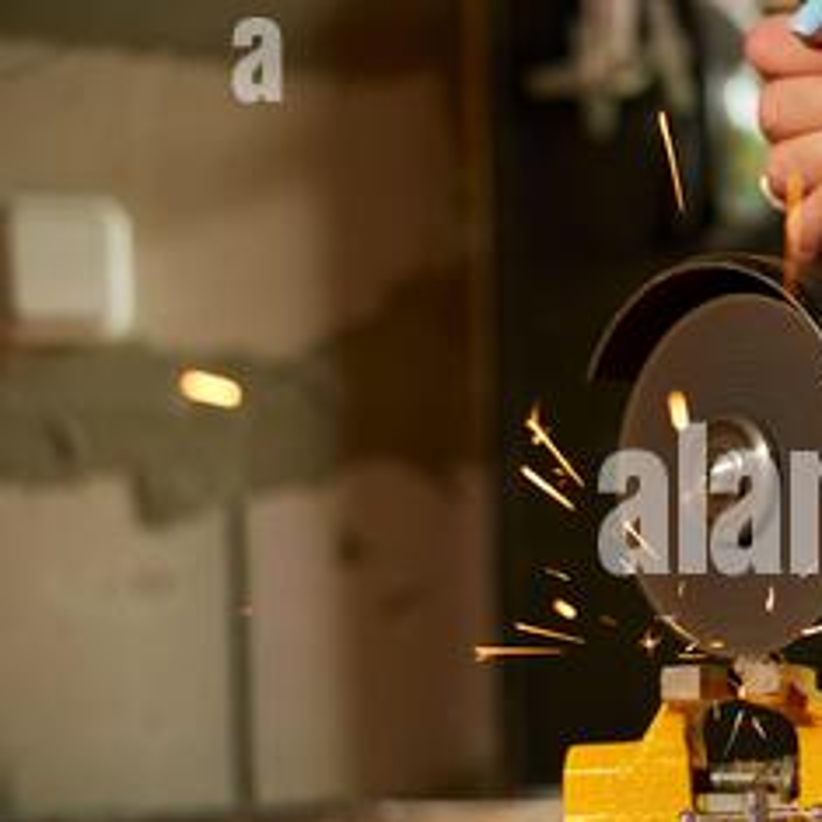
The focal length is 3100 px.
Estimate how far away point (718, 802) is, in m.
1.112
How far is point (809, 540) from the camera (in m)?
1.059
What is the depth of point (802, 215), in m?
1.196
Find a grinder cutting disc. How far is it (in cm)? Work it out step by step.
Pixel: (760, 424)
Edges: (746, 295), (746, 652)
Span in pixels = 652 - 295 = 357 px
Actual span ≈ 12.5 cm
Depth = focal length × actual span / span in pixels = 3100 × 12.5 / 357 = 108.5 cm
